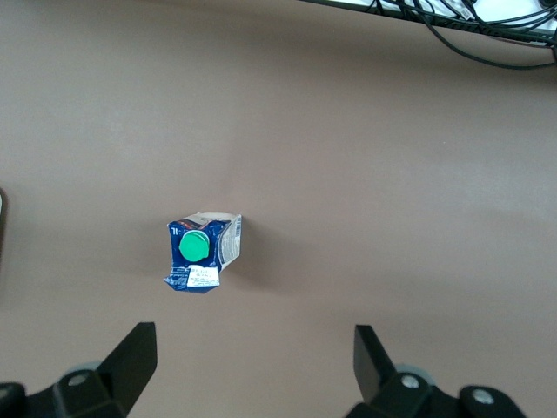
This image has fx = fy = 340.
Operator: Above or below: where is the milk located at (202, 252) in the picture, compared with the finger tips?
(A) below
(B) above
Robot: (B)
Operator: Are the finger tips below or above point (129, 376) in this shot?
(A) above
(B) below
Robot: (A)
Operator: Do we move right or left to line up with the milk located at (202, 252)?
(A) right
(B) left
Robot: (B)
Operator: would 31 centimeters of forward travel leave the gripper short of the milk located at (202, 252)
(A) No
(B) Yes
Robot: (A)
